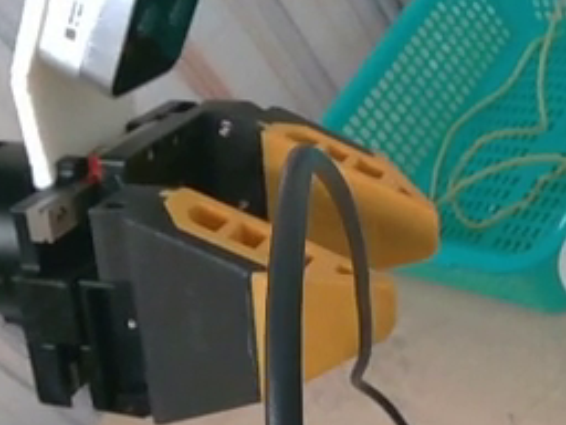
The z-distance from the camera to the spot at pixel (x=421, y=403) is 61.0 cm.
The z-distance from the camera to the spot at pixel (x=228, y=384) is 21.6 cm.
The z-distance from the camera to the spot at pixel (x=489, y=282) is 60.0 cm.
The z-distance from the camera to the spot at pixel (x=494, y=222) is 67.8 cm.
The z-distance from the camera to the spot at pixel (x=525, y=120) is 74.3 cm.
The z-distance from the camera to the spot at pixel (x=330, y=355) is 21.2 cm.
